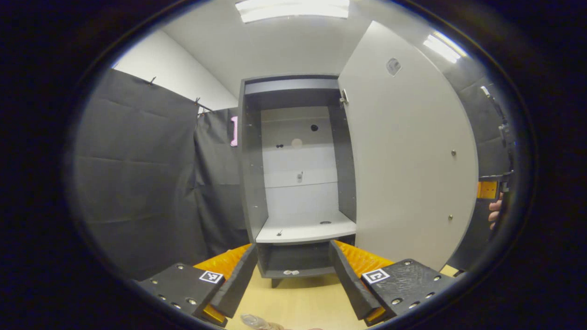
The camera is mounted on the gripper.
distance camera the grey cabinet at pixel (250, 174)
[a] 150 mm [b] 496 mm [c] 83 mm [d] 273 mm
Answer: [b] 496 mm
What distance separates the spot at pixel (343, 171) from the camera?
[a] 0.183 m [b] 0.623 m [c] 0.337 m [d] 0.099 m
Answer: [b] 0.623 m
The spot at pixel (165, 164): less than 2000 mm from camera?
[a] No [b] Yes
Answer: [b] Yes
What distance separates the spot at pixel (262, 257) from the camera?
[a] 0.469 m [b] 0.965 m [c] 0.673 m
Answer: [a] 0.469 m
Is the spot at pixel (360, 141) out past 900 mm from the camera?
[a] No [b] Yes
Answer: [a] No
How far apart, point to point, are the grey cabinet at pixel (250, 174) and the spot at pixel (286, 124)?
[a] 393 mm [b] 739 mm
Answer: [a] 393 mm
